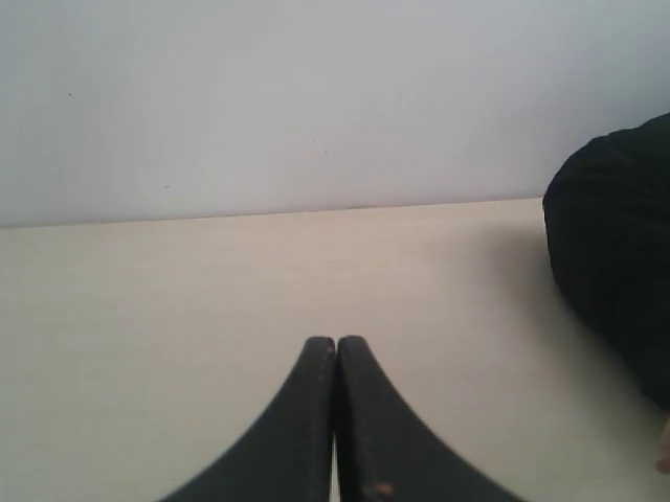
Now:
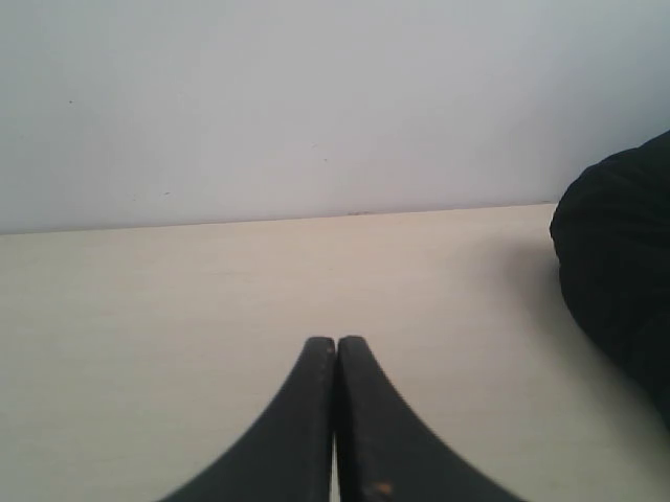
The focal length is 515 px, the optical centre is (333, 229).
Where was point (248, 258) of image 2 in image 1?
[243, 253]
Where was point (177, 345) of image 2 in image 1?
[173, 340]
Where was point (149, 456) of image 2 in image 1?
[146, 450]
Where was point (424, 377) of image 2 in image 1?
[418, 368]
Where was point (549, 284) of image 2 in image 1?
[541, 276]
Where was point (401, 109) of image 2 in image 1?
[394, 102]
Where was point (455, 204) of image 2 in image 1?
[449, 197]
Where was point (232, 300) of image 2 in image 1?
[228, 295]
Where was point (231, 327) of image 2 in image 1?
[227, 322]
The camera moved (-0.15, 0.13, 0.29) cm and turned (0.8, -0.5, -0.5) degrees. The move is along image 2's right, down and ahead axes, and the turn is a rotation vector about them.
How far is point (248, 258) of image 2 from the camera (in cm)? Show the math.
Match in image 1: (243, 253)
Lens distortion: small
Without the rotation = (243, 253) rotated by (-0.8, 0.5, 0.5) degrees = (247, 259)
Disparity in x = 247 - 248 = -1 px, too small to triangulate
Estimated depth ≈ 60.6 cm
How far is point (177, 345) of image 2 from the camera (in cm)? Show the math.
Match in image 1: (173, 340)
Lens distortion: small
Without the rotation = (173, 340) rotated by (-0.8, 0.5, 0.5) degrees = (176, 346)
Disparity in x = 176 - 177 = -1 px, too small to triangulate
Estimated depth ≈ 45.9 cm
